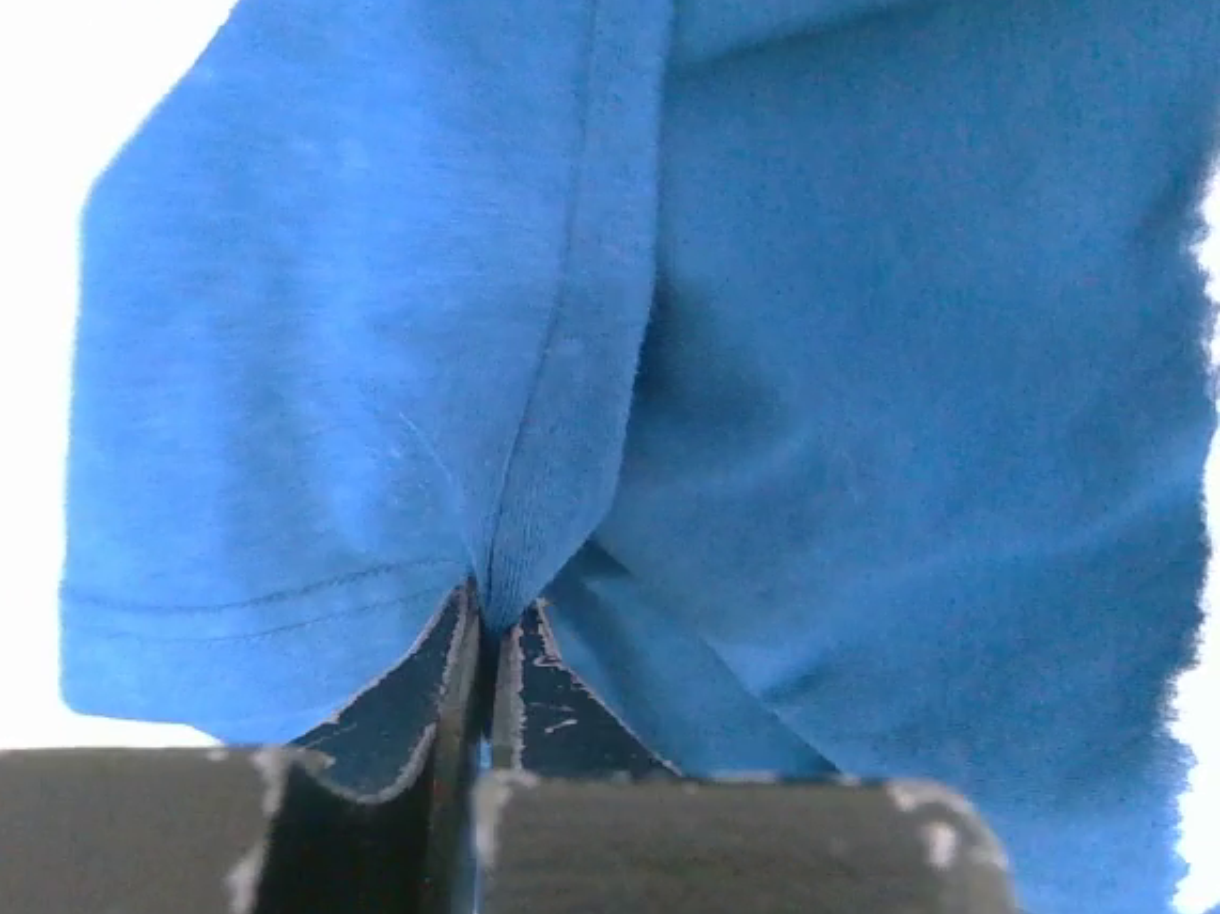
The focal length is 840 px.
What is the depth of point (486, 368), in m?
0.131
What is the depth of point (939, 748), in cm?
14.7
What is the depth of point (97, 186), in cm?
12.4
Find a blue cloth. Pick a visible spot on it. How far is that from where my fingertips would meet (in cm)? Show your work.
Where the fingertips would meet: at (499, 609), depth: about 14.9 cm
Blue cloth: at (753, 327), depth: about 13.2 cm
Ahead = object depth - fingertip depth = 13.2 - 14.9 = -1.7 cm
Right of the fingertips: about 4.1 cm
Down from the fingertips: about -4.6 cm
Straight-line distance = sqrt(ahead^2 + right^2 + down^2) = sqrt((-1.7)^2 + 4.1^2 + (-4.6)^2) = 6.4 cm
